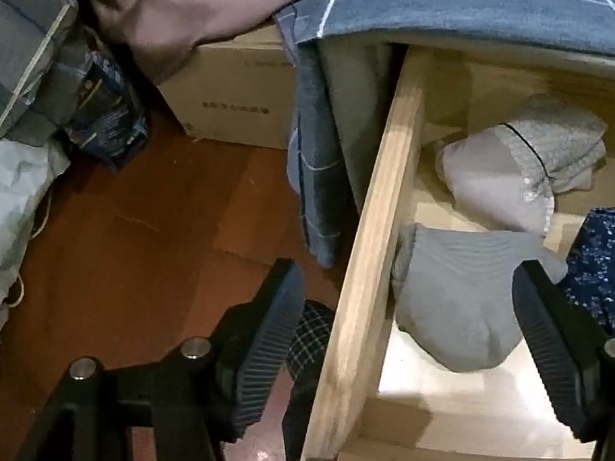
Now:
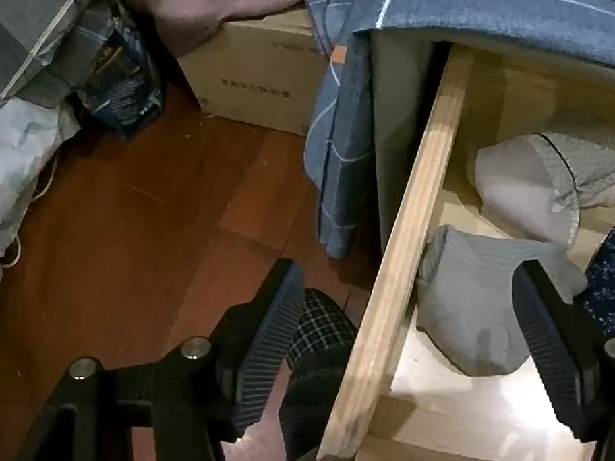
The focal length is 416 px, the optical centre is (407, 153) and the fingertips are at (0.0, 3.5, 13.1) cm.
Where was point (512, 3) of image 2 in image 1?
out of view
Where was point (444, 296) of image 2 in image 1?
[418, 294]
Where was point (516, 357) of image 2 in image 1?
[497, 351]
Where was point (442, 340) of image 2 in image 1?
[422, 338]
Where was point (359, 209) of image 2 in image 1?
[339, 217]
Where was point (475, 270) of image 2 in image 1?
[444, 266]
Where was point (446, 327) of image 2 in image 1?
[424, 325]
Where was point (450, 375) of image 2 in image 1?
[435, 372]
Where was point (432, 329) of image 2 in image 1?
[412, 328]
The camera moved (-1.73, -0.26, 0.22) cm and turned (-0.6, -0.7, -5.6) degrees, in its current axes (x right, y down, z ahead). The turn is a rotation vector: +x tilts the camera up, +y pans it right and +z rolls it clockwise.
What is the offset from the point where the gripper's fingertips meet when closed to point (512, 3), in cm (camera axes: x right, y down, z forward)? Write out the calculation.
Same point in image 1: out of view, so can't triangulate
Estimated depth ≈ 16.1 cm
Right of the camera ≈ 4.4 cm
Down from the camera ≈ -6.3 cm
Offset = (right, down, depth) − fingertips = (4.4, -6.3, 16.1) − (0.0, 3.5, 13.1) = (4.4, -9.8, 3.0) cm
Between the fingers? no
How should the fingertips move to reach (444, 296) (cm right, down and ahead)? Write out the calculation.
Same point in image 1: (418, 294)
Lens distortion: small
Corrected for the turn = (418, 294) rotated by (0.6, 0.7, 5.6) degrees = (409, 290)
Disparity in x = 409 − 444 = -35 px
Pixels from centre = 409 − 407 = 2 px
Depth = (focal length × move right − pixels from centre × move ahead) ÷ disparity = (416 × (-1.73) − 2 × 0.22) ÷ (-35) = (-719.68 − 0.44) ÷ (-35) = -720.12 ÷ (-35) = 20.6 cm
Right of the camera ≈ 1.9 cm
Down from the camera ≈ 7.4 cm
Offset = (right, down, depth) − fingertips = (1.9, 7.4, 20.6) − (0.0, 3.5, 13.1) = (1.9, 3.9, 7.5) cm
Between the fingers? no
